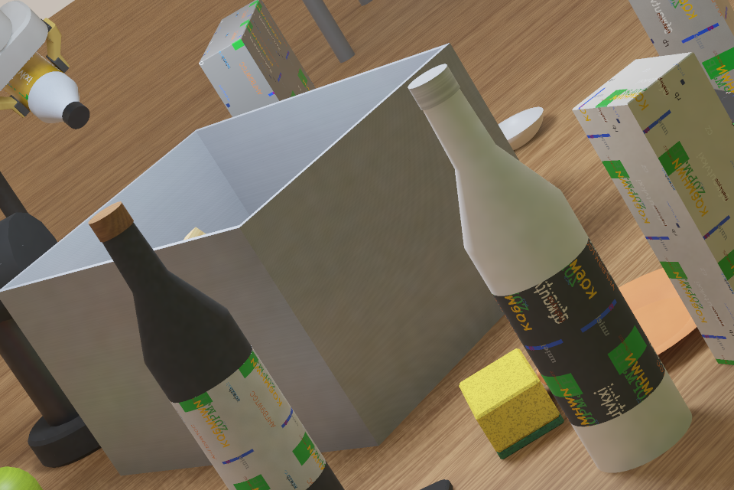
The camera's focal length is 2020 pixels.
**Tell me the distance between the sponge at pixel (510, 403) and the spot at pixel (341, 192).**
0.28 meters

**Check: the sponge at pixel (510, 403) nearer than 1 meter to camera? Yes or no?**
No

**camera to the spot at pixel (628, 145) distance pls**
1.37 meters

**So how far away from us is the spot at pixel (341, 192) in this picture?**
1.69 meters

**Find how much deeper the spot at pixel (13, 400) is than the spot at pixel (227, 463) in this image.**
0.91 meters

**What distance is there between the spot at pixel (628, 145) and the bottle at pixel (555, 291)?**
0.11 meters

